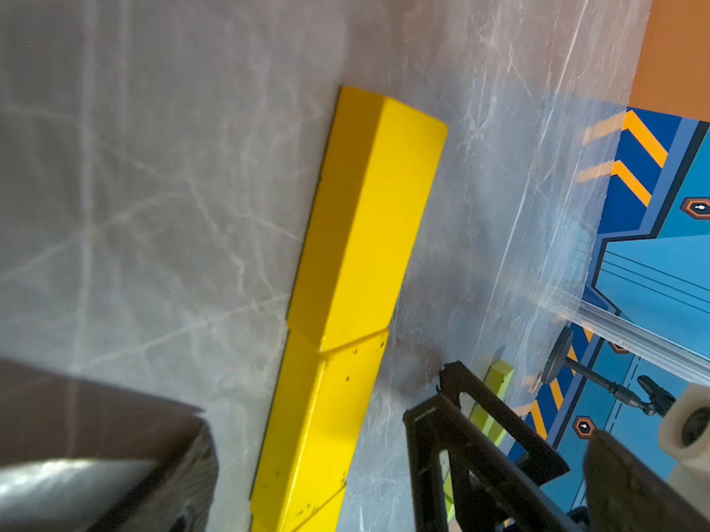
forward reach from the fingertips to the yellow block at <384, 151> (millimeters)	23
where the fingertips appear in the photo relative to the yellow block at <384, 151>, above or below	below
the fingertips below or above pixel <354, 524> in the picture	above
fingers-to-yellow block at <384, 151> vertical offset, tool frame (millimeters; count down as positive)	-66
